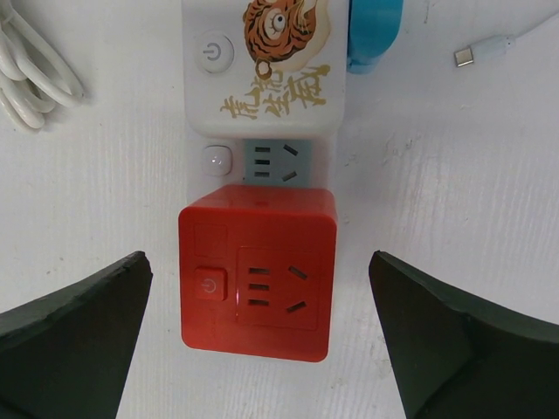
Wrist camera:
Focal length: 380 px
* **the spot at pixel (478,72) or the spot at pixel (184,223) in front:** the spot at pixel (184,223)
* **the spot at pixel (478,72)–the spot at pixel (79,123) distance:** 23.2 centimetres
* **the spot at pixel (79,123) camera depth:** 23.5 centimetres
* **the spot at pixel (437,315) distance from the spot at pixel (367,31):** 9.2 centimetres
* **the spot at pixel (148,96) distance from lens:** 22.4 centimetres
* **the spot at pixel (437,315) depth from viewpoint:** 9.5 centimetres
* **nearer of the spot at pixel (367,31) and the spot at pixel (547,329):** the spot at pixel (547,329)
